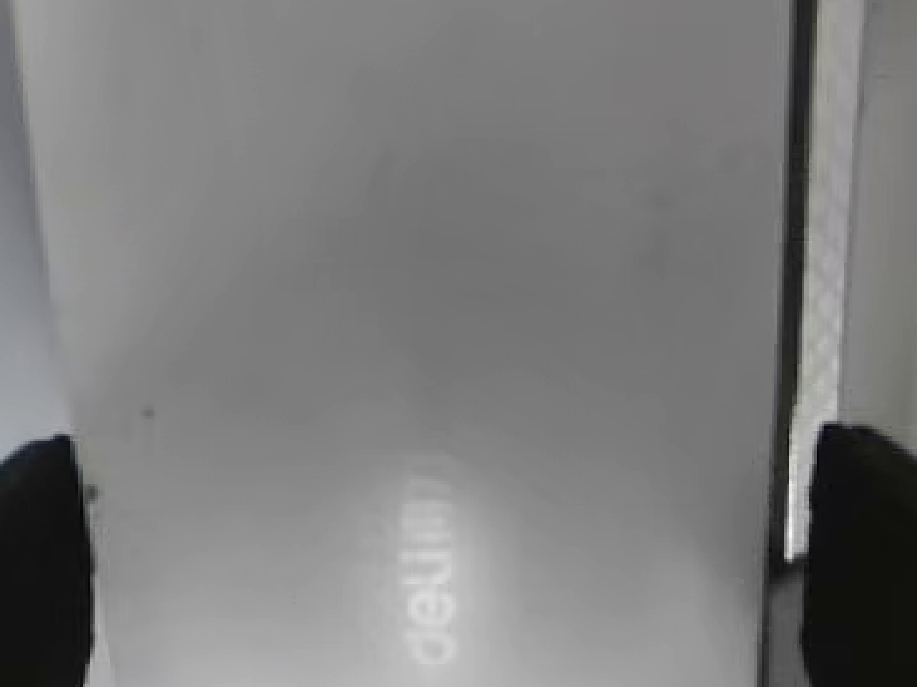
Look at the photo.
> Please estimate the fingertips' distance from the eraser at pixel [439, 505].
0.8 centimetres
